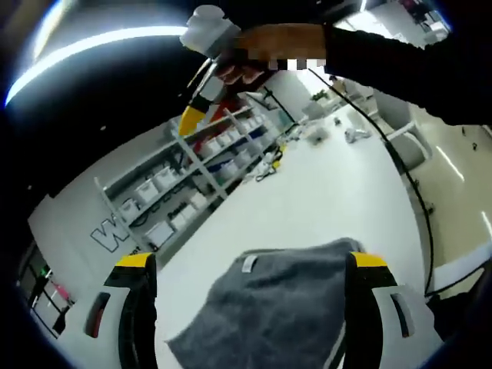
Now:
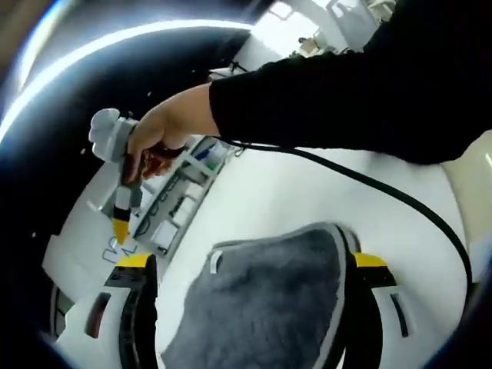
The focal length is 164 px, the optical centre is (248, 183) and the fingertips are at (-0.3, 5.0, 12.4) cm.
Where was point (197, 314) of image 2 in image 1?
[219, 306]
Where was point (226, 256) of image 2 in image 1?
[261, 259]
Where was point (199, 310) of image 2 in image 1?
[222, 303]
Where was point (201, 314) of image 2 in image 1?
[223, 306]
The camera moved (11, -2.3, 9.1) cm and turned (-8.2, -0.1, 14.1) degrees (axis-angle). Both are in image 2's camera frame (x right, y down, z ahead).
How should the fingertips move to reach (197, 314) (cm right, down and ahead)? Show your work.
Match in image 1: (219, 306)
Lens distortion: too large to triangulate
Depth ≈ 22.9 cm
Right of the camera ≈ -10.0 cm
Down from the camera ≈ 25.3 cm
From the fingertips = (right, down, depth) − fingertips = (-10.0, 25.3, 22.9) − (-0.3, 5.0, 12.4) = (-9.7, 20.3, 10.5) cm
If I closed now, would that point be between the fingertips? no
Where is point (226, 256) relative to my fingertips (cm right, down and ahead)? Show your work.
Match in image 1: (261, 259)
Lens distortion: too large to triangulate
Depth ≈ 28.9 cm
Right of the camera ≈ -4.3 cm
Down from the camera ≈ 13.8 cm
From the fingertips = (right, down, depth) − fingertips = (-4.3, 13.8, 28.9) − (-0.3, 5.0, 12.4) = (-4.0, 8.8, 16.5) cm
If I closed now, would that point be between the fingertips? no
